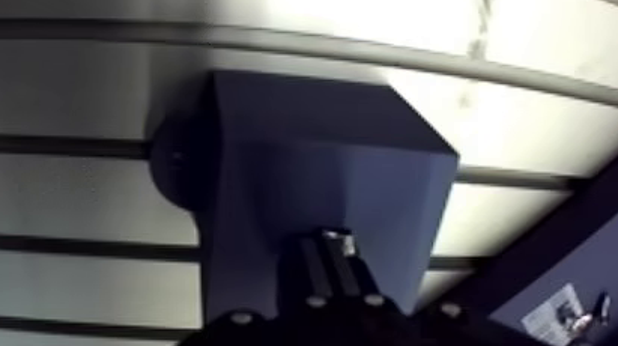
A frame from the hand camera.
| point (x=238, y=178) ↔ the blue-grey block at (x=327, y=158) distance | 2.7 centimeters |
| point (x=542, y=75) farther than point (x=238, y=178) by | 9.3 centimeters |
| farther from camera (point (x=372, y=327) vs the blue-grey block at (x=327, y=158)) | the blue-grey block at (x=327, y=158) |
